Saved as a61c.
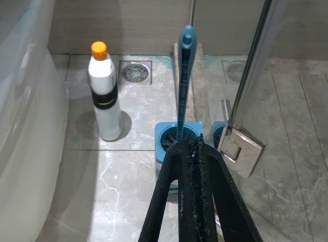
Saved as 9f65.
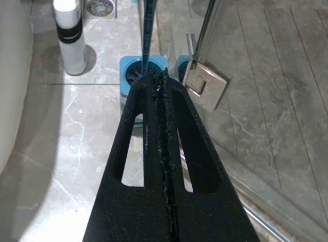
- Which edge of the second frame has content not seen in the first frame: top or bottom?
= bottom
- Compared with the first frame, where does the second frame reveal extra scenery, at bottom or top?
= bottom
